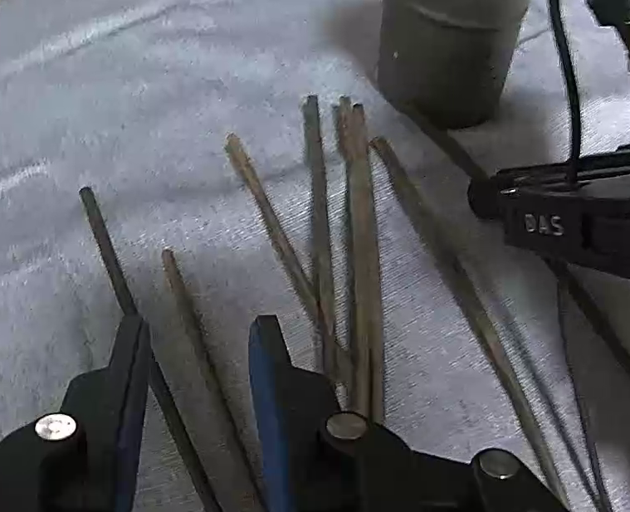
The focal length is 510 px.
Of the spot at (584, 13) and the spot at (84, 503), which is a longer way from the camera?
the spot at (584, 13)
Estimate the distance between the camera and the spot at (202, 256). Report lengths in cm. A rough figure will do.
around 23 cm
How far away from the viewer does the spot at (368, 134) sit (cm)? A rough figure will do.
around 26 cm
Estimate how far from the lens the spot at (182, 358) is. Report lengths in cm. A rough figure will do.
around 21 cm
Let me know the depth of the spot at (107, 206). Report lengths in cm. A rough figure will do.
around 24 cm
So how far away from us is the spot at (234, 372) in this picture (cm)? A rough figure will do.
around 20 cm
